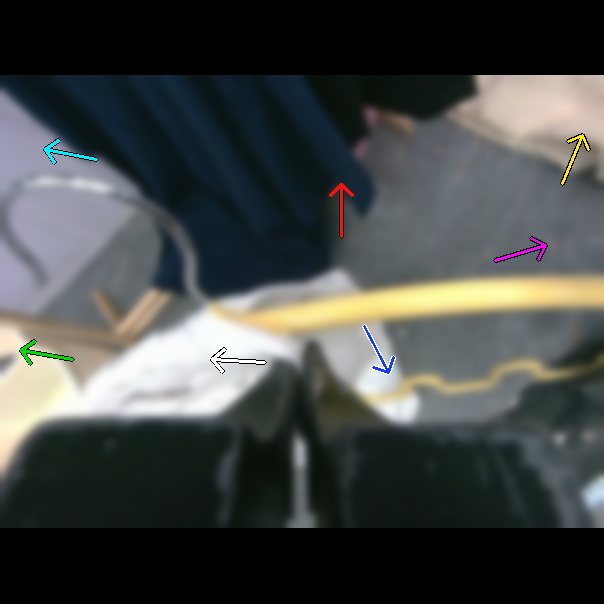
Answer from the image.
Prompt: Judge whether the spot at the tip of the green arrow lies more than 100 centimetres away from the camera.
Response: Nope.

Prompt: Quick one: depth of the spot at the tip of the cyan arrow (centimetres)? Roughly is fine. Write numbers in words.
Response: Fifty-nine centimetres.

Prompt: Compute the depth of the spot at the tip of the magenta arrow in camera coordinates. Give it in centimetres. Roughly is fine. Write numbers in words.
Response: Forty-eight centimetres.

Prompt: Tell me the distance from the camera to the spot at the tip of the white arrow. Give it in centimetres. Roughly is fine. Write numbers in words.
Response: Fourteen centimetres.

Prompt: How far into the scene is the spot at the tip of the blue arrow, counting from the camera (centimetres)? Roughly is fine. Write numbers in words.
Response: Forty-eight centimetres.

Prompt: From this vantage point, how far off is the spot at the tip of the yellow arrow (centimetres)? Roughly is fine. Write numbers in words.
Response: Forty-four centimetres.

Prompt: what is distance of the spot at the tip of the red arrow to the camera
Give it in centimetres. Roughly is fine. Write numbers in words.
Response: Thirty-four centimetres.

